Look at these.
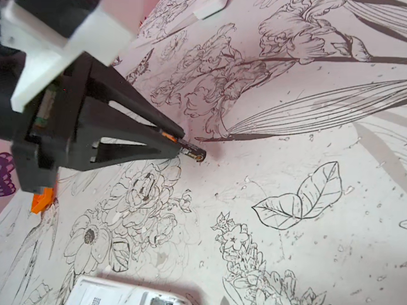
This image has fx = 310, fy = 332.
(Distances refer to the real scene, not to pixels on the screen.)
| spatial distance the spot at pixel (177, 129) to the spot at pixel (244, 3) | 9.7 in. |
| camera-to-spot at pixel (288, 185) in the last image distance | 8.5 in. |
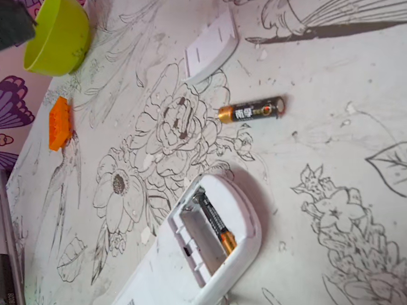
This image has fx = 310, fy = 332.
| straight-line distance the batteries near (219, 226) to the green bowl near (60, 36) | 13.2 in. |
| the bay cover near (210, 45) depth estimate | 9.3 in. |
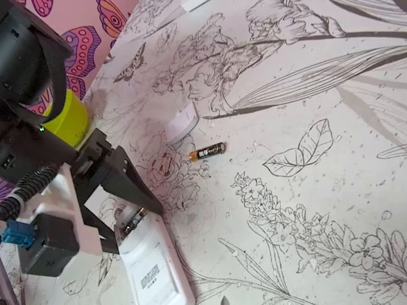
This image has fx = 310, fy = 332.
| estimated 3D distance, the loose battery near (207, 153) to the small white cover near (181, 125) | 3.0 in. |
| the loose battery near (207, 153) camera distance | 12.9 in. |
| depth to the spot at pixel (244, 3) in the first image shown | 16.5 in. |
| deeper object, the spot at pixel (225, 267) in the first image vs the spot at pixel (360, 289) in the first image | The spot at pixel (225, 267) in the first image. |
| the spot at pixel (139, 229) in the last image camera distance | 13.4 in. |
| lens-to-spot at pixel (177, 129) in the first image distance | 9.8 in. |
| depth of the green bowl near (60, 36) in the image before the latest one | 15.6 in. |
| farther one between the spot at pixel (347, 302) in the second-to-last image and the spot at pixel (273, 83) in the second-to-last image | The spot at pixel (273, 83) in the second-to-last image. |
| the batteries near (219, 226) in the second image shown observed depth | 6.5 in. |
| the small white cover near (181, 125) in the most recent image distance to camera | 15.4 in. |
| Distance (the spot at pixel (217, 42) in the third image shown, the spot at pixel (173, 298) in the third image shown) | 12.2 in. |
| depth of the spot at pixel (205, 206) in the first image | 10.1 in. |
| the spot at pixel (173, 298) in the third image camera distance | 10.5 in. |
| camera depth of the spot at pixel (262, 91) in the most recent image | 13.0 in. |
